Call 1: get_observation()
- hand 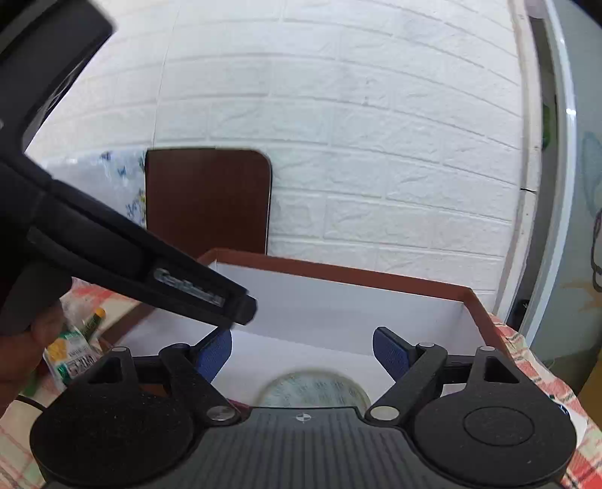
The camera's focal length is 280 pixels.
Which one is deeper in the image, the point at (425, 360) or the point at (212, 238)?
point at (212, 238)
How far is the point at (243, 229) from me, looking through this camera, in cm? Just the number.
41.5
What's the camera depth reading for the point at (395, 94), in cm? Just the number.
37.7
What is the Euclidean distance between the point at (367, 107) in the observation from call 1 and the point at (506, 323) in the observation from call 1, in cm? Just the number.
52.6
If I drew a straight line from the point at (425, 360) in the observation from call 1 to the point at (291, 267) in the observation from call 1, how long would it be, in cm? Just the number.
21.7
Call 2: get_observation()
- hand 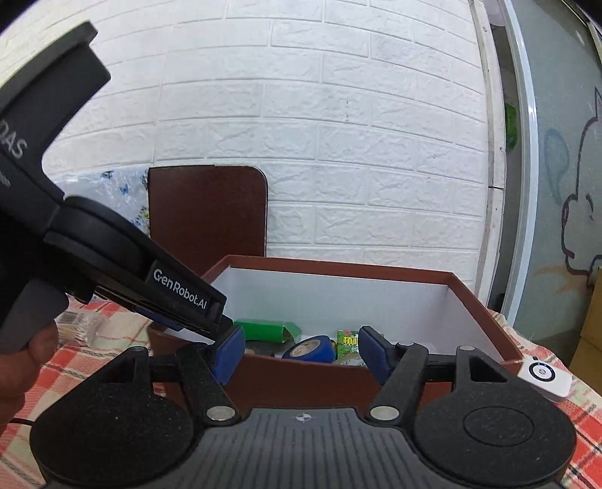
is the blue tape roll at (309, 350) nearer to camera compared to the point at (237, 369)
Nope
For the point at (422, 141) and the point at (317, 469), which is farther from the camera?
point at (422, 141)
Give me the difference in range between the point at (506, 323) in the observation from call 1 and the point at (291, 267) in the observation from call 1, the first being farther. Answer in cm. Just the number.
20.3
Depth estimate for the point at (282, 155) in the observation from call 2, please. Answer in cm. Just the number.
45.4
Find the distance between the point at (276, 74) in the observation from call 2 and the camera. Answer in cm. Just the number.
41.4
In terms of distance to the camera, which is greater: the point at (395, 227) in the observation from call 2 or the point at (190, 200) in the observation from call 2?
point at (395, 227) in the observation from call 2
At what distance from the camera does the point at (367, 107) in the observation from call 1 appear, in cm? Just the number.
38.5
